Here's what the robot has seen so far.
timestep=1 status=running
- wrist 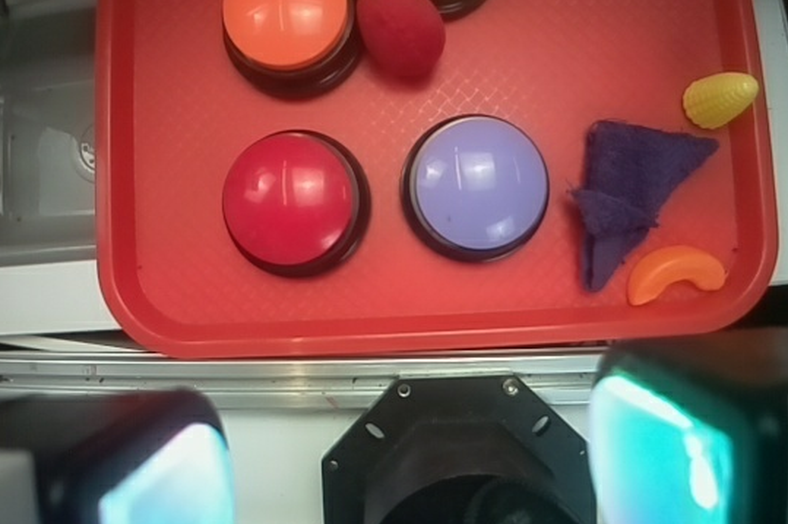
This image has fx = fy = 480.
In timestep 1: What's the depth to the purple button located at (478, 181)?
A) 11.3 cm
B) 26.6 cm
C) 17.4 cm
B
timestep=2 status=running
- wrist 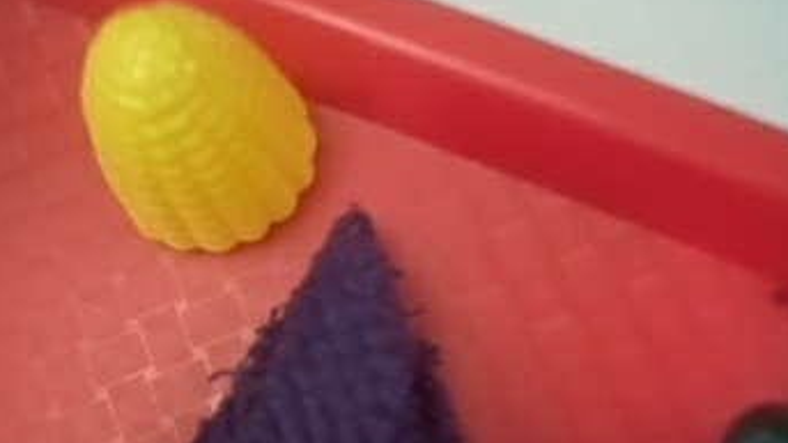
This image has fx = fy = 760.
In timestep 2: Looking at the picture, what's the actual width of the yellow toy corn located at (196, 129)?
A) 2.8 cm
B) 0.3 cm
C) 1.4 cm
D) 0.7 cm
A
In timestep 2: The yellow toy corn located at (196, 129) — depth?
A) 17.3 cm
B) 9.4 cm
B
